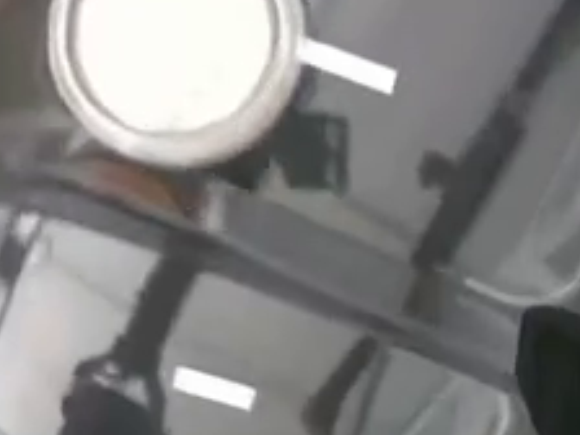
The spot at 498,389 appears at a camera distance of 351 millimeters.
The z-distance from the camera to the spot at 361,16 is 325 millimeters.
The distance between the camera and the spot at 438,257 comes out to 342 millimeters.
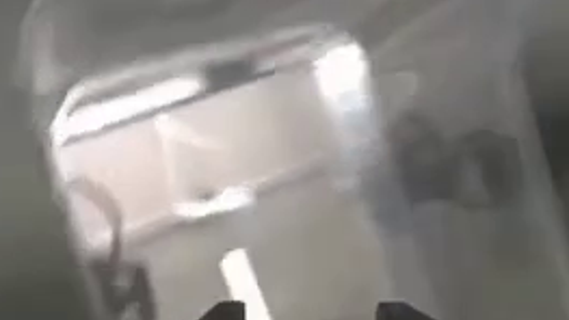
The spot at 204,152 appears at a camera distance of 306 millimeters.
The z-distance from the camera to the spot at 167,238 is 296 millimeters.
The distance between the camera and the spot at 102,310 comes out to 283 millimeters.
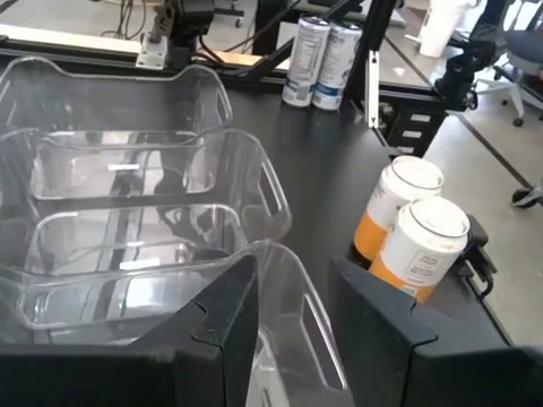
The spot at 182,132 appears at a camera distance of 575 millimeters.
The z-distance from the camera to the spot at 317,328 is 264 millimeters.
The distance between the camera and the spot at 470,199 comes out to 2090 millimeters.
